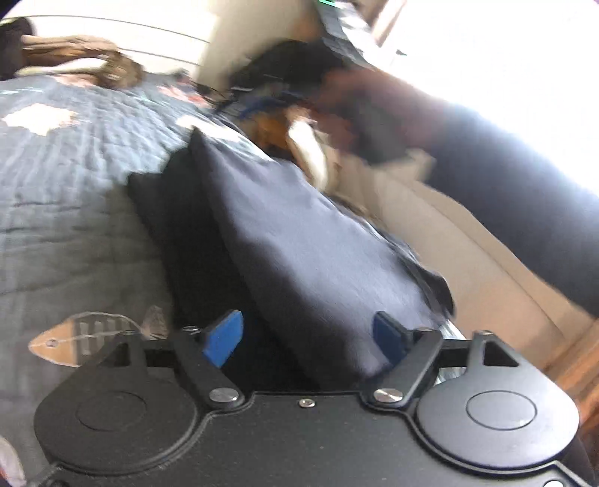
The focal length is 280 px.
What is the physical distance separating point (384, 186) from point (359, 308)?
1160 mm

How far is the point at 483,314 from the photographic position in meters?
0.959

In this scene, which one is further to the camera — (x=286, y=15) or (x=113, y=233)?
(x=286, y=15)

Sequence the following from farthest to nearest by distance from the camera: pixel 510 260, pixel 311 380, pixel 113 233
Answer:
pixel 510 260 → pixel 113 233 → pixel 311 380

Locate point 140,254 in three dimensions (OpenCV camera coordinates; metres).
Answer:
(-0.185, 0.008, 0.273)

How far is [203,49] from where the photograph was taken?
1.290 meters

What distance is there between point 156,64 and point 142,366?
5.684ft

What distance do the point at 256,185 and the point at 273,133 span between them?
0.996 metres

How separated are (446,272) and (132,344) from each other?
118.8 cm

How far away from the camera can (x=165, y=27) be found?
3.461ft

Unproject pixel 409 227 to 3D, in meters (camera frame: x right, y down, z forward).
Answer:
(0.456, -0.087, 1.187)

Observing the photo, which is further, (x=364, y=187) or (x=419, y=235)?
(x=364, y=187)

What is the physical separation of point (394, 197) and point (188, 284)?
114.9cm

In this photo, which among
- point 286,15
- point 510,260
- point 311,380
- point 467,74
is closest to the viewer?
point 311,380

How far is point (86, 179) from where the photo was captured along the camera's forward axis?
317mm

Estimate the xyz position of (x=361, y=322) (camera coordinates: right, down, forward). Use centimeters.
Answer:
(3.9, 5.3, 18.9)

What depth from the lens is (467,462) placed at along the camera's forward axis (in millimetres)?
35

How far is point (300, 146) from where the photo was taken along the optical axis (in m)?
1.030

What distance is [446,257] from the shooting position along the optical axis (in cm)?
107.4

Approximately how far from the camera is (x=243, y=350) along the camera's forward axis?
0.187 metres

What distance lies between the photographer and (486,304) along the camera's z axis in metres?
0.949

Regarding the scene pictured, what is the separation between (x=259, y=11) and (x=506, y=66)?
150.4 cm

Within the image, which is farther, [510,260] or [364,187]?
[364,187]
